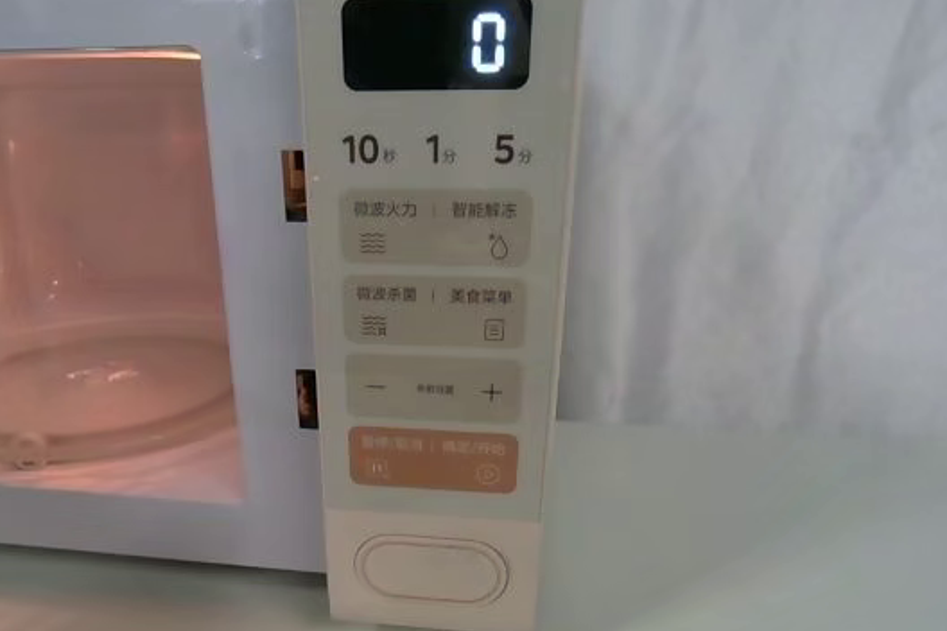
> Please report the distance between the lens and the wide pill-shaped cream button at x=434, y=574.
Around 26.6cm.
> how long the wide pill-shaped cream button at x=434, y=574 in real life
Around 5.8cm.
